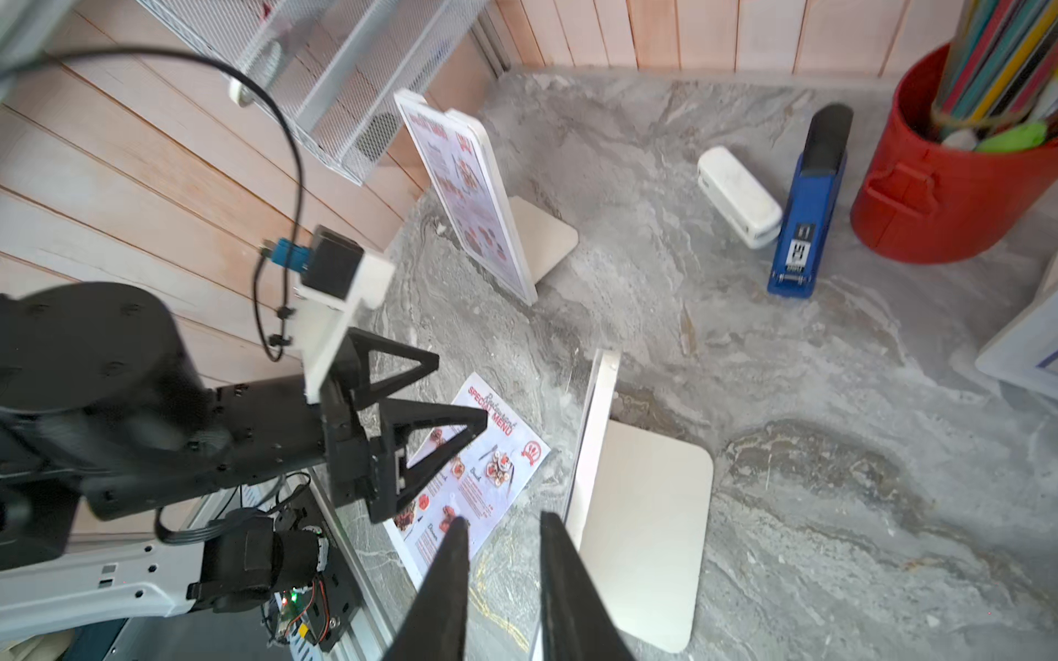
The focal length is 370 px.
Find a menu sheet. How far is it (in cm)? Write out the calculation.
Location: (475, 487)
Endpoints: (402, 562), (511, 410)
Size in pixels = √((511 - 402)² + (562 - 410)²) = 187 px
Real size ≈ 20.7 cm
Distance from the camera = focal length · real size / size in pixels = 370 · 20.7 / 187 = 41.0 cm
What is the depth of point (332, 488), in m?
0.212
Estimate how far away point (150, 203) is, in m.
0.489
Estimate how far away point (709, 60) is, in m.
0.482
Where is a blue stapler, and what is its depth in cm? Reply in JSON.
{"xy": [821, 163], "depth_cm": 31.1}
